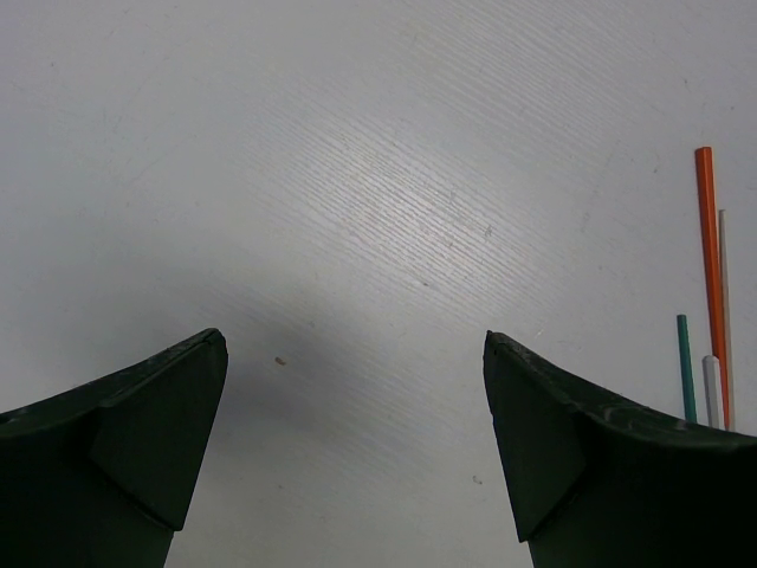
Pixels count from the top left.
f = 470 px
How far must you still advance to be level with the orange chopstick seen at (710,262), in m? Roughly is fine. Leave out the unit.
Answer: 0.13
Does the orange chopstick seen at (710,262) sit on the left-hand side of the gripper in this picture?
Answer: no
